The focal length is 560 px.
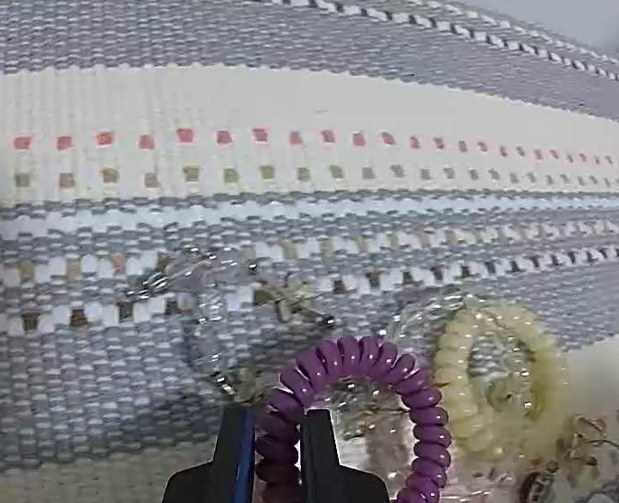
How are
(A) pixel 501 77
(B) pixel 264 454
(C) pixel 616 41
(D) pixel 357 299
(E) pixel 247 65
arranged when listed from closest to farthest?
(B) pixel 264 454, (D) pixel 357 299, (E) pixel 247 65, (A) pixel 501 77, (C) pixel 616 41

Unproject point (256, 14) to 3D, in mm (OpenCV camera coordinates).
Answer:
(-20, -94, 207)

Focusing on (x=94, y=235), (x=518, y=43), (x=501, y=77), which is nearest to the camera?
(x=94, y=235)

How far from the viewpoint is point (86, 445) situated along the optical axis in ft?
0.39

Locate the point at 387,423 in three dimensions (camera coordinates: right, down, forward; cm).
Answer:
(2.2, 4.7, 14.8)

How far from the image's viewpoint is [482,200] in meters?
0.21

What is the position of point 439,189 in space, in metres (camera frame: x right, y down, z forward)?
(0.049, -0.024, 0.205)

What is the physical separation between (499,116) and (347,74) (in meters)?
0.08

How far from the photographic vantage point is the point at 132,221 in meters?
0.15

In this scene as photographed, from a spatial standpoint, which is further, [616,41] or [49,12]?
[616,41]

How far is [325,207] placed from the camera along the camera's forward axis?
0.18 meters

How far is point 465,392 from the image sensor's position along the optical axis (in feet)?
0.51

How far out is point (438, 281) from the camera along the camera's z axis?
18.3 centimetres

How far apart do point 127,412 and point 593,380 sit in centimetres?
16.4

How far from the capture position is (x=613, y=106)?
0.31m

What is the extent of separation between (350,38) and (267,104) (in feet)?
0.20

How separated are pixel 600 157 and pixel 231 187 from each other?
0.693ft

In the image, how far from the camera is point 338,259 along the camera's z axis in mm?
172

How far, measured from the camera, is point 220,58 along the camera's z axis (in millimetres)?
190

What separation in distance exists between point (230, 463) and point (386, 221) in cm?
11.0

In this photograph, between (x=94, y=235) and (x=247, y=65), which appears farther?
(x=247, y=65)

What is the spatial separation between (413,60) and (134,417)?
7.38 inches

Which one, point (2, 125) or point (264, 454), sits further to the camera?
point (2, 125)
